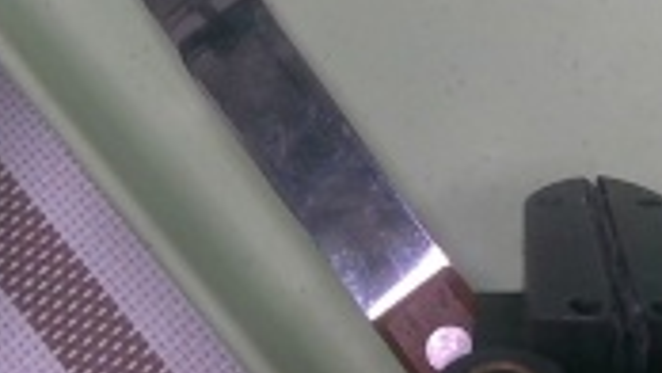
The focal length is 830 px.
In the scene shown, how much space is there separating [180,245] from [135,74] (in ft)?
0.107

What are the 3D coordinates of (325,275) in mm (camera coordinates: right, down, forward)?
(0, 13, 118)

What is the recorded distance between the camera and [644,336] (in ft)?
0.232

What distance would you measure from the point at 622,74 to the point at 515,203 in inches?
0.96

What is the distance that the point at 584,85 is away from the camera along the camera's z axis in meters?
0.114

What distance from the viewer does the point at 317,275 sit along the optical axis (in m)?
0.118

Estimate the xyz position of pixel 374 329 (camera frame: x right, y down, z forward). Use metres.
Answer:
(0.006, 0.020, 0.114)

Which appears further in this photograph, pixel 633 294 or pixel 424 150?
pixel 424 150

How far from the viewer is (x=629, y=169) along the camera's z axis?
110mm

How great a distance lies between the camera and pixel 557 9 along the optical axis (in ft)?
0.387

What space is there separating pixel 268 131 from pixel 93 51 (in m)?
0.032

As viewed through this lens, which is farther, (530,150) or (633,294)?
(530,150)

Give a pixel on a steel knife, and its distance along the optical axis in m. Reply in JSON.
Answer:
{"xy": [253, 89], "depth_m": 0.126}

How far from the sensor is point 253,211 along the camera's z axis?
0.402ft

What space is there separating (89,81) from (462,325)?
0.217 feet

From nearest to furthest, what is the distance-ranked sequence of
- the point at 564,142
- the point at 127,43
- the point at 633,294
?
1. the point at 633,294
2. the point at 564,142
3. the point at 127,43

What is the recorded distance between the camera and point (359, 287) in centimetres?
11.5

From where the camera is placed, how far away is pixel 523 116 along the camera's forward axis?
0.378 ft
